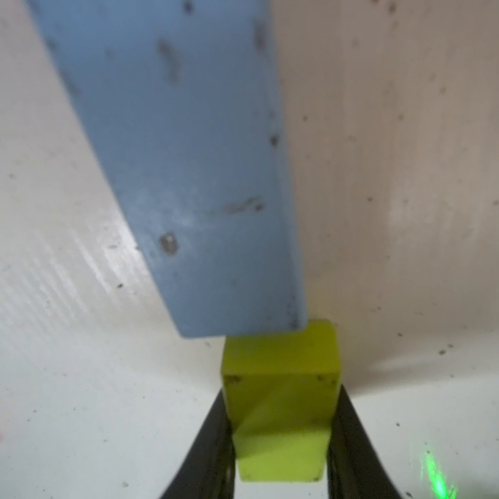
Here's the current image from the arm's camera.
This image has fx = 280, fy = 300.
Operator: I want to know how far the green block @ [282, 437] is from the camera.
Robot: Roughly 82 mm from the viewpoint.
